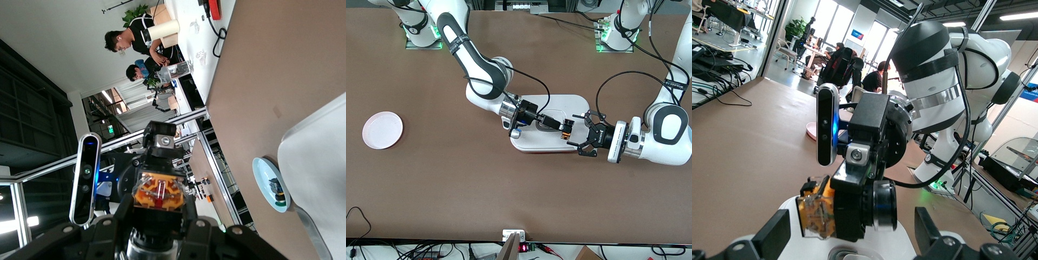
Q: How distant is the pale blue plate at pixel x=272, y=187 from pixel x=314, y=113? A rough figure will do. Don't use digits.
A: five hundred seven millimetres
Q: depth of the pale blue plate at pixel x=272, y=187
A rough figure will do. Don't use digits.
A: six hundred twenty-three millimetres
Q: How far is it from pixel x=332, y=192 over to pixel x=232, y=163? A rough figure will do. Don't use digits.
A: nine hundred thirteen millimetres
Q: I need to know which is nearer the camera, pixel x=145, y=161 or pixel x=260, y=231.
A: pixel x=145, y=161
